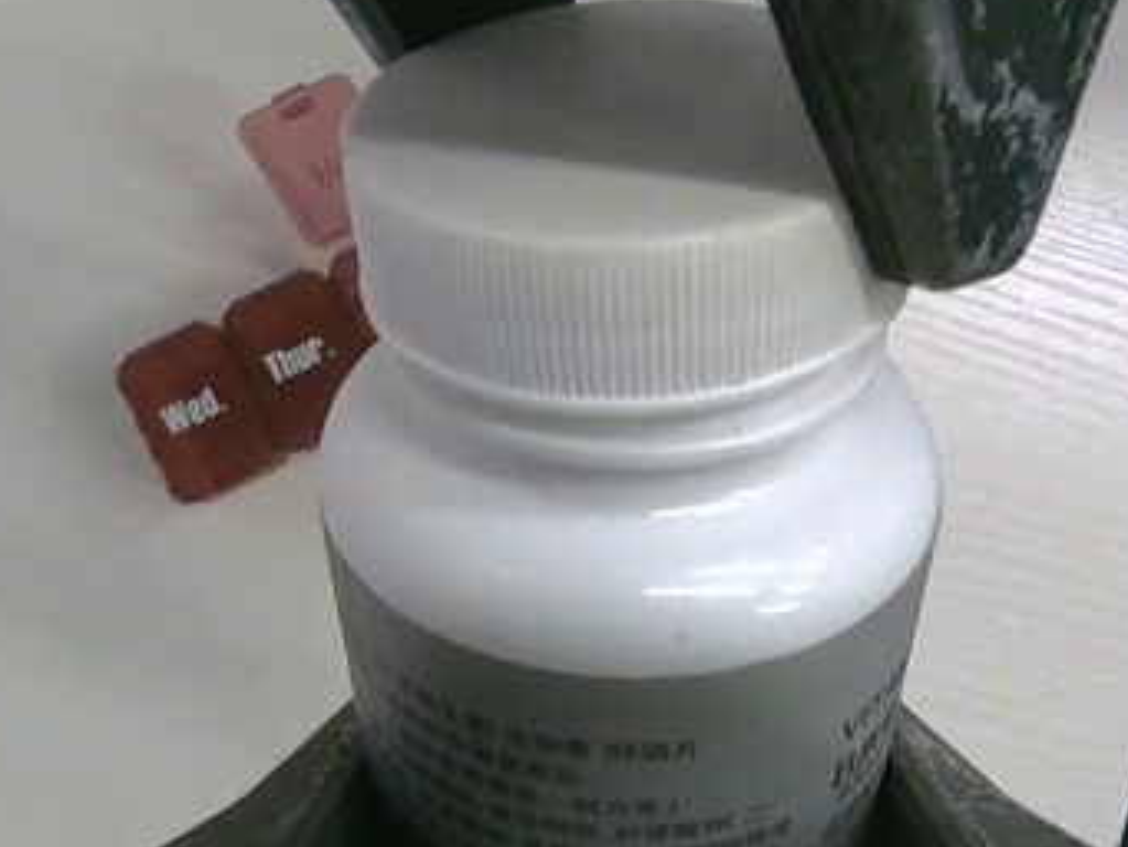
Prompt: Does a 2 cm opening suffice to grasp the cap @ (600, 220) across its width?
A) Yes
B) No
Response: B) No

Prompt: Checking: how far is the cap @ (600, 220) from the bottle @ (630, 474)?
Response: 1.8 cm.

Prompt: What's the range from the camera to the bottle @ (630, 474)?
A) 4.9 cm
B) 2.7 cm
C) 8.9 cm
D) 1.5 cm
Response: C) 8.9 cm

